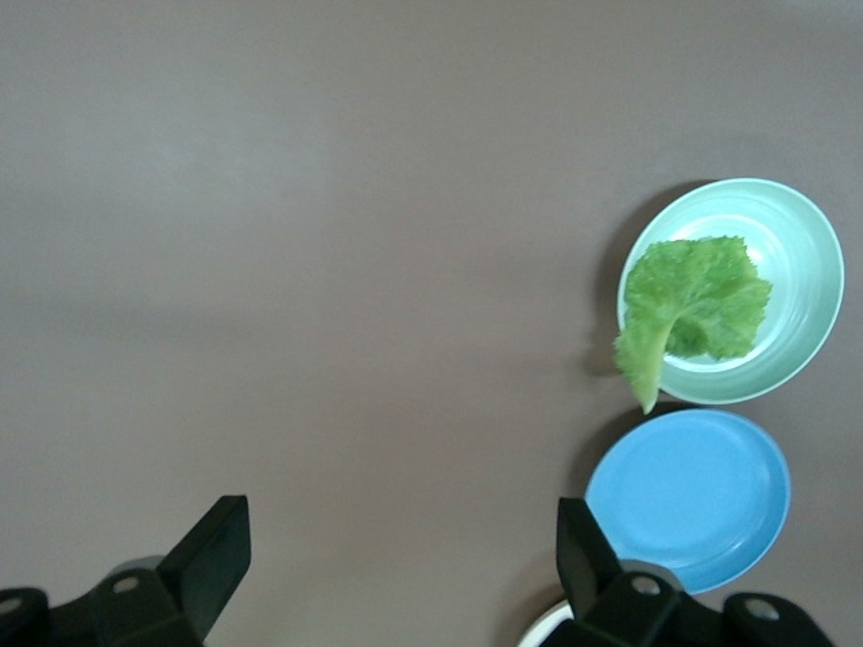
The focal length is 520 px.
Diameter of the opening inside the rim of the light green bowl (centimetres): 18 cm
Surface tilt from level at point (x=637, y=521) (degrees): 1°
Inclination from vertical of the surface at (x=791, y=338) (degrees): 64°
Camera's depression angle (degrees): 78°
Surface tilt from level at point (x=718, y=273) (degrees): 12°
